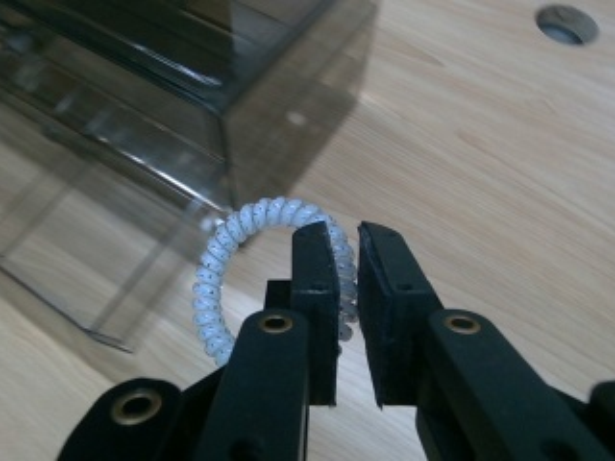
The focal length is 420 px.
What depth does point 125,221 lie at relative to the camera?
234 mm

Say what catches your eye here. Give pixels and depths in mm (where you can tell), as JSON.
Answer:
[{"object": "hair tie", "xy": [223, 250]}, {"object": "open drawer", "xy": [43, 221], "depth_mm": 232}]

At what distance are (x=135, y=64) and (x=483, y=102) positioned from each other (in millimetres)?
233

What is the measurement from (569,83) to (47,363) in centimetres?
37.3

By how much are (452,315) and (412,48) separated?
0.287 m

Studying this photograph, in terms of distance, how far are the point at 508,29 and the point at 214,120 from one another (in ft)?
0.953

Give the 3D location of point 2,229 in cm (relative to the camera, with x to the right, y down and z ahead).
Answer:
(-16.8, -0.1, 22.9)

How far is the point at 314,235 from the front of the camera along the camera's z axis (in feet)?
0.319

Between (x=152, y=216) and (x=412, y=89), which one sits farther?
(x=412, y=89)

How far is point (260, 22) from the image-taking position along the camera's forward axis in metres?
0.165

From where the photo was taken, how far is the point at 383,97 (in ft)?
0.941

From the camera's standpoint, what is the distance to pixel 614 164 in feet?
0.881

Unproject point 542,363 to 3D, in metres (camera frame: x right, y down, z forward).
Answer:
(0.118, 0.067, 0.208)

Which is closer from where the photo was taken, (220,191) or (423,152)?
(220,191)

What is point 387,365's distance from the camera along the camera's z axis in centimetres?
7.6

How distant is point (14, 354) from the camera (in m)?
0.199

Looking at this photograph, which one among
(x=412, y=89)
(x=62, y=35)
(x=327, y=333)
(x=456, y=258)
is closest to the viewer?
(x=327, y=333)

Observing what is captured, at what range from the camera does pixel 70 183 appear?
0.244 meters
